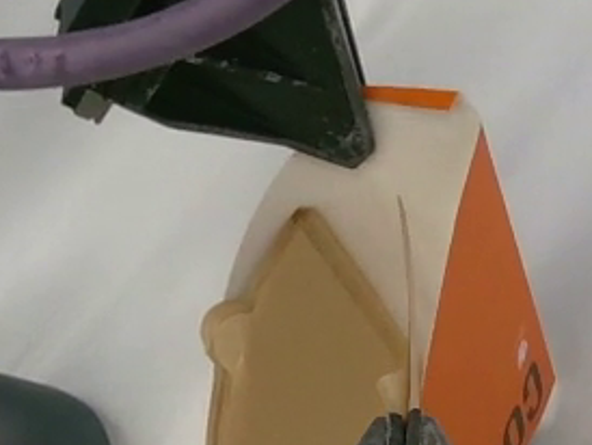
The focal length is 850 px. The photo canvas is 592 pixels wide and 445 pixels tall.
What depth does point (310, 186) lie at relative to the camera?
0.274 m

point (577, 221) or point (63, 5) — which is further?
point (577, 221)

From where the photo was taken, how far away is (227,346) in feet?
0.868

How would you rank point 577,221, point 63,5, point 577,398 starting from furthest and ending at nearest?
point 577,221 → point 577,398 → point 63,5

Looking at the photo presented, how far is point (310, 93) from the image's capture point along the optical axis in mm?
253

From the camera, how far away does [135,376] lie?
16.05 inches

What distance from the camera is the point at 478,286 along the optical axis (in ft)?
0.849

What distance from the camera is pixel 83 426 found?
386 mm

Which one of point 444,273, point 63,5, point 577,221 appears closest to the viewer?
point 63,5

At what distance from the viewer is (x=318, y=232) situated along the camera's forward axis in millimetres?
266

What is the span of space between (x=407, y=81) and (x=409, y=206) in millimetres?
208

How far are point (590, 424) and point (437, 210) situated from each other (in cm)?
13.3

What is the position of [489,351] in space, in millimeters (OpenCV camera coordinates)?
(62, 41, 266)

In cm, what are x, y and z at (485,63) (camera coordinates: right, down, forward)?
(9.7, -8.1, 43.5)

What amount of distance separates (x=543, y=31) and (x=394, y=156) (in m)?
0.217

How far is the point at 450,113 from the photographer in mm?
249

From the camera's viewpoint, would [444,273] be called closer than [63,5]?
No

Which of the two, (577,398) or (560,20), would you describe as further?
(560,20)

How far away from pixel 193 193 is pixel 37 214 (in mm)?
92

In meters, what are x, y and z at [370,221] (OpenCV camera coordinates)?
(0.023, 0.000, 0.258)

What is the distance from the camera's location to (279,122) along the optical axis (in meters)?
0.261

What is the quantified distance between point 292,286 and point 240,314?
0.061ft

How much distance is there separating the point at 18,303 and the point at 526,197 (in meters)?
0.262
